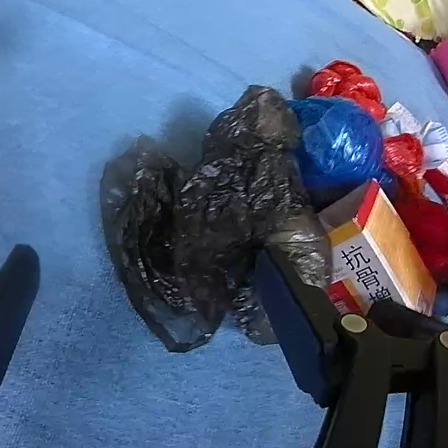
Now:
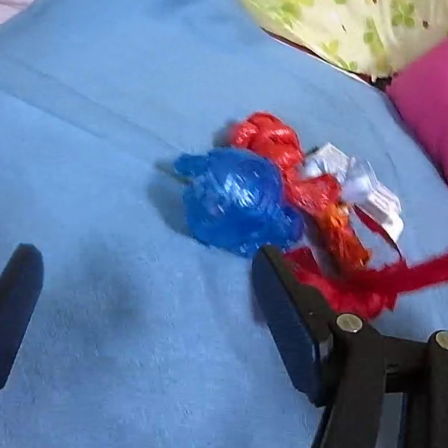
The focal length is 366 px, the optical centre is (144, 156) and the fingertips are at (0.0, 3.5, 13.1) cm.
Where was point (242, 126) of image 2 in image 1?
[324, 74]
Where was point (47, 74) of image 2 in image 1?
out of view
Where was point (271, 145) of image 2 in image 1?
[358, 97]
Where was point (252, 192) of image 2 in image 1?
[362, 147]
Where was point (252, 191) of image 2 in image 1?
[362, 147]
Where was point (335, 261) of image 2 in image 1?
[415, 230]
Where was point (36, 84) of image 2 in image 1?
[100, 9]
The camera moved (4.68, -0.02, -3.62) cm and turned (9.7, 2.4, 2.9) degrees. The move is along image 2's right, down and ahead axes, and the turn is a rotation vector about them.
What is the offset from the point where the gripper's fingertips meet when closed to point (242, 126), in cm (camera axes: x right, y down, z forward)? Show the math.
In image 1: (324, 74)
Lens distortion: too large to triangulate
Estimated depth ≈ 31.4 cm
Right of the camera ≈ 8.6 cm
Down from the camera ≈ -2.7 cm
Offset = (right, down, depth) - fingertips = (8.6, -2.7, 31.4) - (0.0, 3.5, 13.1) = (8.6, -6.2, 18.3) cm
Would the fingertips close on that exact spot? no
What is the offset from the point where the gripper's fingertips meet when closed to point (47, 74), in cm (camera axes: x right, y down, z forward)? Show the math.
In image 1: out of view, so can't triangulate
Estimated depth ≈ 33.3 cm
Right of the camera ≈ -9.2 cm
Down from the camera ≈ -7.8 cm
Offset = (right, down, depth) - fingertips = (-9.2, -7.8, 33.3) - (0.0, 3.5, 13.1) = (-9.2, -11.3, 20.2) cm
Would the fingertips close on that exact spot? no
